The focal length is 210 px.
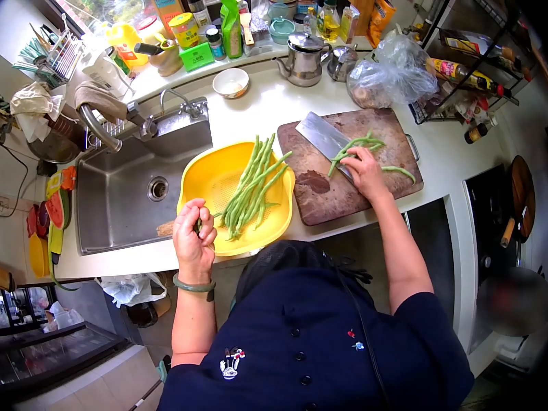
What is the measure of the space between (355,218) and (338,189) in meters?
0.10

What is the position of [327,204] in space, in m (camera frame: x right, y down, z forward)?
(0.134, -0.001, 0.518)

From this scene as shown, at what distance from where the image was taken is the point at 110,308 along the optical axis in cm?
121.7

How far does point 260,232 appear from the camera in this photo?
537 mm

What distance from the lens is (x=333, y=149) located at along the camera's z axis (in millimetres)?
530

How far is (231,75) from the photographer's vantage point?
1.845 feet

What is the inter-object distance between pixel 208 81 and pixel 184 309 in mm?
668

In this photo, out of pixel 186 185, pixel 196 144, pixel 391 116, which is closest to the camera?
pixel 186 185

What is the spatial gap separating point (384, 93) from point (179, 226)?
2.202ft

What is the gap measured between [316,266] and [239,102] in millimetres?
532

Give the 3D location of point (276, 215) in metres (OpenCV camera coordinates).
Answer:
(0.005, 0.027, 0.544)

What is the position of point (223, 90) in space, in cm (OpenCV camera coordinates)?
(-15.2, -36.2, 57.8)

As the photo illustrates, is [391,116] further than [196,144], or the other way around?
[196,144]

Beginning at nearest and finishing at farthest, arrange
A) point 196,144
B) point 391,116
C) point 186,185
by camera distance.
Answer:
point 186,185
point 391,116
point 196,144

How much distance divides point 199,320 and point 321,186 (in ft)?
1.35

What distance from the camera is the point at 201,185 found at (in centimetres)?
54.2

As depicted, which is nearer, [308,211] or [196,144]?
[308,211]

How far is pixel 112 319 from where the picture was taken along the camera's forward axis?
1218 mm

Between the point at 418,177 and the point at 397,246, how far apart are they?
292 mm

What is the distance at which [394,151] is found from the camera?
1.763 feet

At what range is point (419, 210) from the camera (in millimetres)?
846

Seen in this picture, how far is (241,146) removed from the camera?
0.60m
